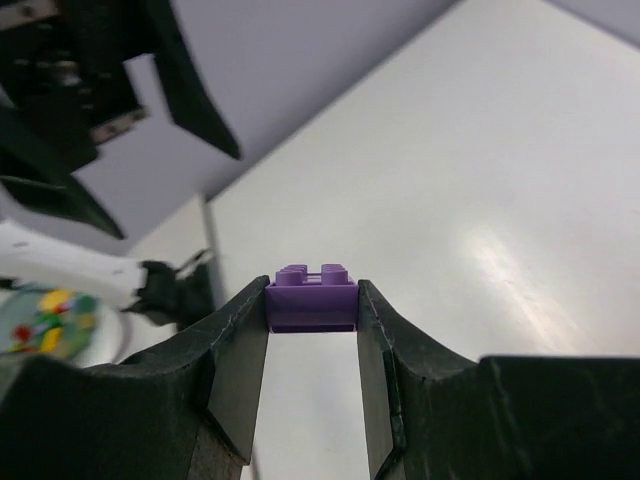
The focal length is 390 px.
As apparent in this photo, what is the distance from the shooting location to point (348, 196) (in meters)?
0.657

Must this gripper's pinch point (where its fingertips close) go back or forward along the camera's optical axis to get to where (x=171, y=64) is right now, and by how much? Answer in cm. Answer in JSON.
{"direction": "forward", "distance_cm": 9.9}

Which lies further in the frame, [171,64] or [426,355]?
[171,64]

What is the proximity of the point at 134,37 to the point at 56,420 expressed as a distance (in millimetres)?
268

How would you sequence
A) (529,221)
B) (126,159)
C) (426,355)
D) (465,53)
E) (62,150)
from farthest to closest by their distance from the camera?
(126,159)
(465,53)
(529,221)
(62,150)
(426,355)

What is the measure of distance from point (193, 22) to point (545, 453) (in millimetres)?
754

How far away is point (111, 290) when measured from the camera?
21.92 inches

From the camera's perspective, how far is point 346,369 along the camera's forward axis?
521 millimetres

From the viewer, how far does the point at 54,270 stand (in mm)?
511

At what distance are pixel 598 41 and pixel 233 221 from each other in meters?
0.674

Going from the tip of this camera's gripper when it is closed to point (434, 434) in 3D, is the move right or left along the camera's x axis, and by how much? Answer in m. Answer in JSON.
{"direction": "right", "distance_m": 0.019}

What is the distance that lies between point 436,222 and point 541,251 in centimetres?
13.9

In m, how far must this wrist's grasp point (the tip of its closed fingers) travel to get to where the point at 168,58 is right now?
0.190

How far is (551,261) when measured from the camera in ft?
1.409

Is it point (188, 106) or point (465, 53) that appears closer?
point (188, 106)

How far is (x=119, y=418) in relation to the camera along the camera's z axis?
4.9cm

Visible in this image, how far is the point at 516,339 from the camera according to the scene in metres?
0.417

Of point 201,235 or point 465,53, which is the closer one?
point 465,53

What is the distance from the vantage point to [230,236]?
0.809 metres

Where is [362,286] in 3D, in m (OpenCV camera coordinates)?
(0.012, 0.017, 0.134)

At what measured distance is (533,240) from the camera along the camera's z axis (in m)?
0.451

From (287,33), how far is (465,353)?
1.961 ft

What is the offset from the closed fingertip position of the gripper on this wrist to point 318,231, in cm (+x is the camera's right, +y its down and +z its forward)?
(-1.1, -2.9, 51.4)

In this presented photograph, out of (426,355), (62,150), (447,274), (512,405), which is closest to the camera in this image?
(512,405)

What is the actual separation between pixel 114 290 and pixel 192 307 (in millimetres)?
120

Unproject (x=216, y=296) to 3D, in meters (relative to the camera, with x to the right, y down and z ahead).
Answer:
(-0.214, 0.112, 0.754)

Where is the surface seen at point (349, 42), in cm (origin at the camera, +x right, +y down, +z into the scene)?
(4.0, -36.6, 73.2)
